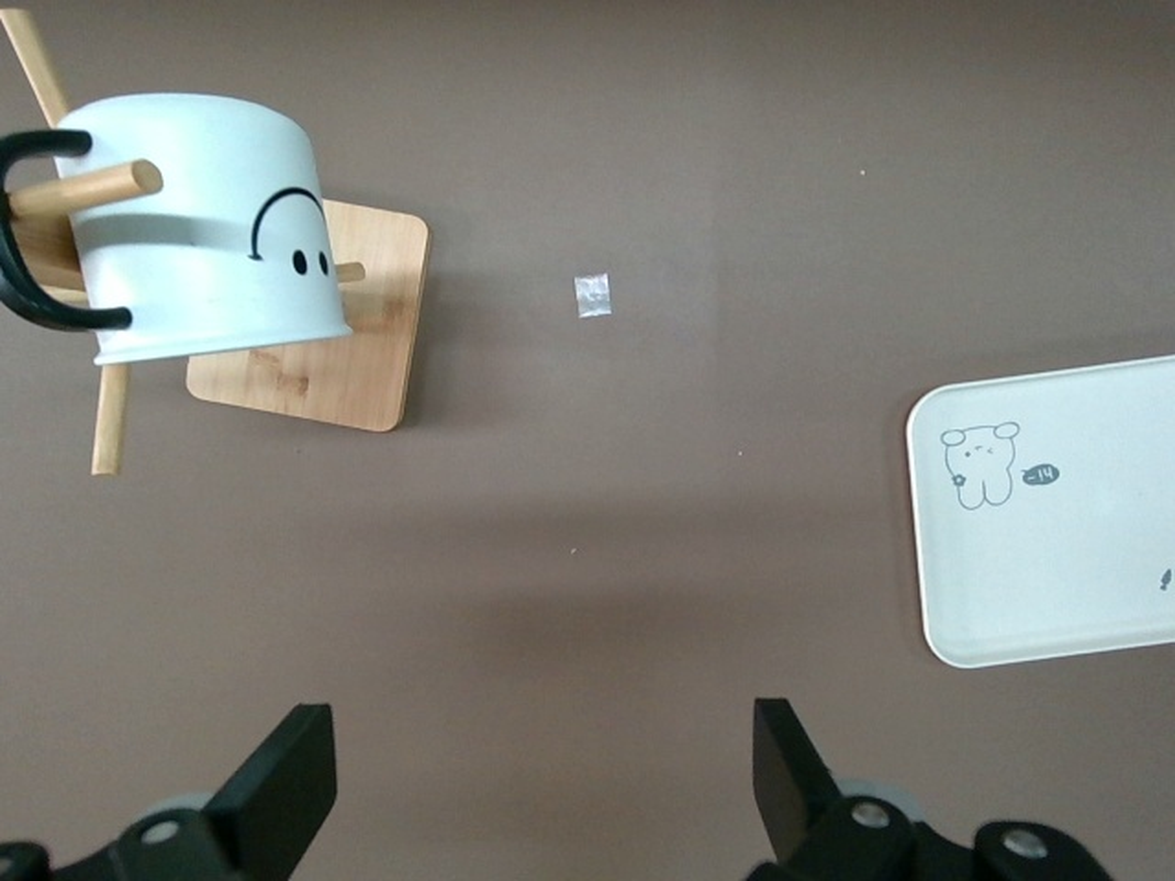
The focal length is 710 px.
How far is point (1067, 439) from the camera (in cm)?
53.7
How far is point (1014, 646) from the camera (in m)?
0.55
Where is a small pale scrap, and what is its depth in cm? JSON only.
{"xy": [593, 298], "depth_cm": 53.0}
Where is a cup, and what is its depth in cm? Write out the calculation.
Pixel: (210, 265)
Edge pixels: (150, 95), (179, 355)
Size in the image = √((179 - 150)² + (355 - 95)²) = 262 px
Physical size ≈ 8.8 cm
Distance from the camera = focal length × physical size / size in the image = 710 × 8.8 / 262 = 23.8 cm
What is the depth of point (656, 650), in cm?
55.6
